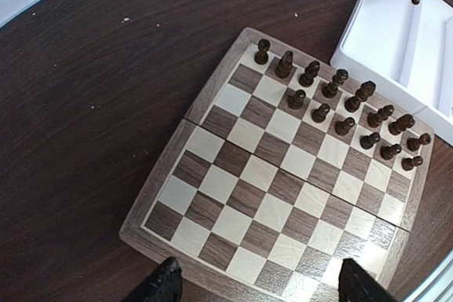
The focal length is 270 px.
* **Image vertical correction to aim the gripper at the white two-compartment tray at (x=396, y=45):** Up
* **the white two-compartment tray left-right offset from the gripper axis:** 21.5 cm to the right
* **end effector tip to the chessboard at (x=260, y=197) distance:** 16.5 cm
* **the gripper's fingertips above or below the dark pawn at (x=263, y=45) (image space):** Below
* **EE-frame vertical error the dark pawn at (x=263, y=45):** 6.3 cm up
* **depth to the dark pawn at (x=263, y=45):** 27.5 cm
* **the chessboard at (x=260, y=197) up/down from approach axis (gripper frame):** 7.4 cm down
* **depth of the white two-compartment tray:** 36.5 cm
